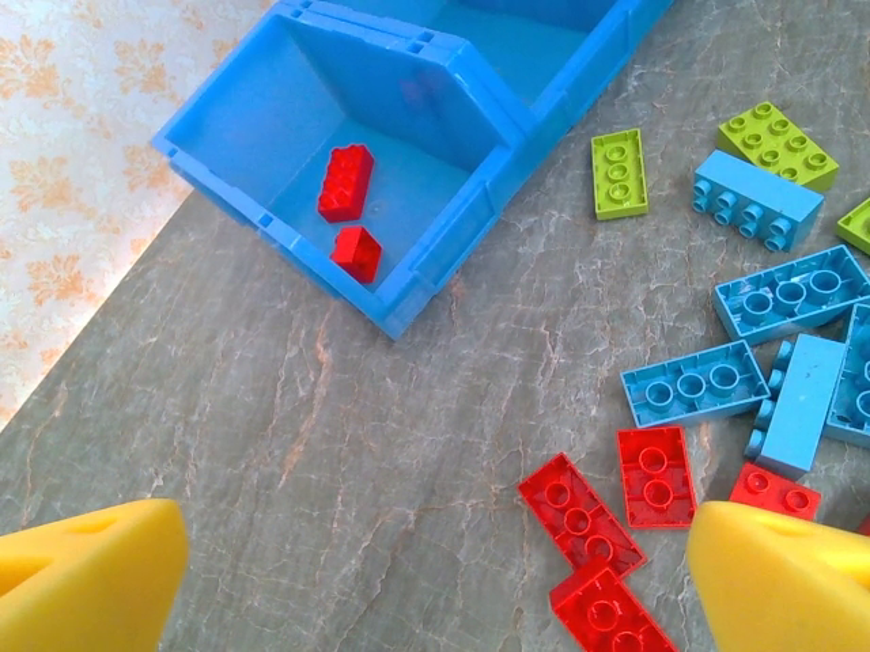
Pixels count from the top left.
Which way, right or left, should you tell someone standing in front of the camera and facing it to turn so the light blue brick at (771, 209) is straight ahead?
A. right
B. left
B. left
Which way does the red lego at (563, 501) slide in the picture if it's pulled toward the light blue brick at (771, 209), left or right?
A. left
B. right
B. right
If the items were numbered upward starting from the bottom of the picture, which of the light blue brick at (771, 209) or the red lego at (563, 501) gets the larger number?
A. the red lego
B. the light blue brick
B. the light blue brick
